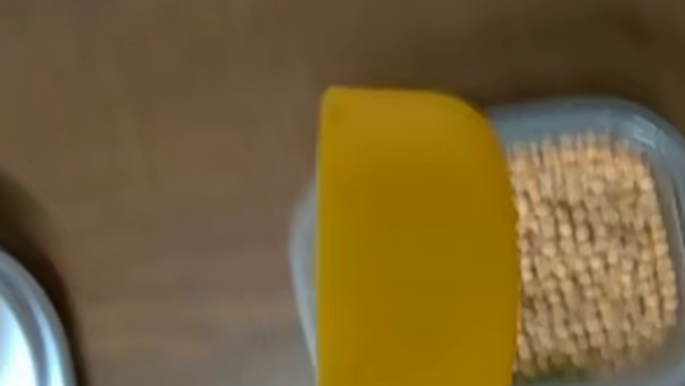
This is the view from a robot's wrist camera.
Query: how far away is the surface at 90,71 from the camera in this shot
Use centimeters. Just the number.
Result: 40.7
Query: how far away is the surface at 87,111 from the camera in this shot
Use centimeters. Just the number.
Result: 40.7
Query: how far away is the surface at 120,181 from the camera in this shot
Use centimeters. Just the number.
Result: 40.3
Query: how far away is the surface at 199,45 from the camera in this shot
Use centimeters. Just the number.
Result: 39.6
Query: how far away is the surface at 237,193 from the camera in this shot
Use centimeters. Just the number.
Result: 39.2
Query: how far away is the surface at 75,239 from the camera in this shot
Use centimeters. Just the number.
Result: 40.7
